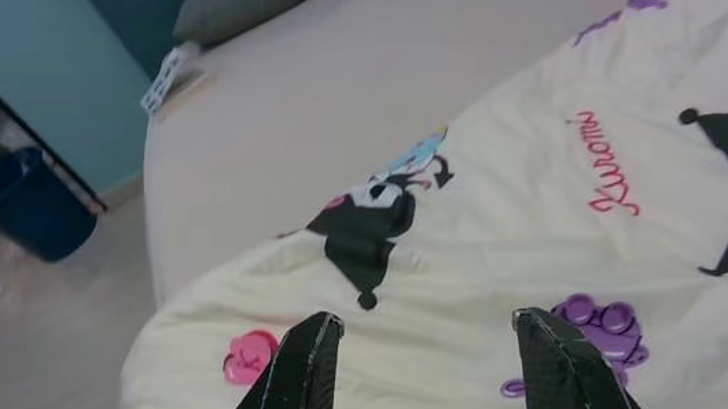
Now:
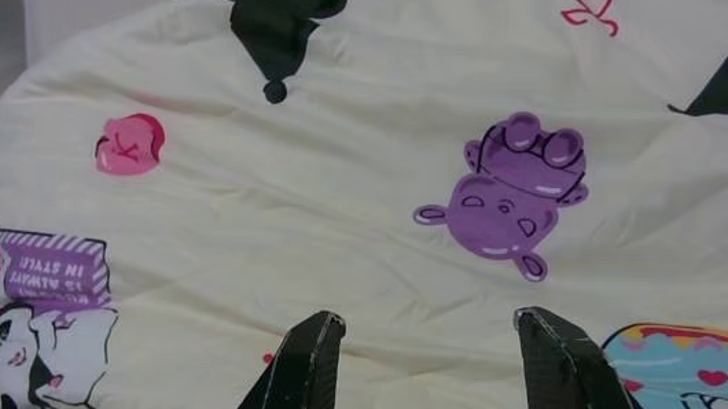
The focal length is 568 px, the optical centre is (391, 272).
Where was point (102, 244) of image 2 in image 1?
out of view
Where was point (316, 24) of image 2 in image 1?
[393, 243]
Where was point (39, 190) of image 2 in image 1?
[180, 406]
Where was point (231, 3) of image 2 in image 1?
[324, 237]
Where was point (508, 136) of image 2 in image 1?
[569, 313]
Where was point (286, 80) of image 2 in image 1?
[375, 290]
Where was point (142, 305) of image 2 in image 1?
out of view
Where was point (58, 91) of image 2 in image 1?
[189, 321]
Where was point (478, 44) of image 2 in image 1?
[527, 238]
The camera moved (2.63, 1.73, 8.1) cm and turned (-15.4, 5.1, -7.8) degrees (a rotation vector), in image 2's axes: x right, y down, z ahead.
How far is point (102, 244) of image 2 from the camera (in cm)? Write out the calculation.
Match in image 1: out of view, so can't triangulate
Depth ≈ 41.7 cm
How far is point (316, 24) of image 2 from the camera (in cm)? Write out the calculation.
Match in image 1: (393, 243)
Lens distortion: small
With the camera's turn undone = (393, 243) rotated by (15.4, -5.1, 7.8) degrees = (356, 81)
Parallax in y = 81 - 24 = 57 px
Pixels from centre = 81 - 272 = -191 px
Depth = (focal length × move down - pixels from centre × move ahead) / parallax = (568 × 1.73 - (-191) × 8.1) / 57 = (982.64 - (-1547.1)) / 57 = 2529.74 / 57 = 44.4 cm
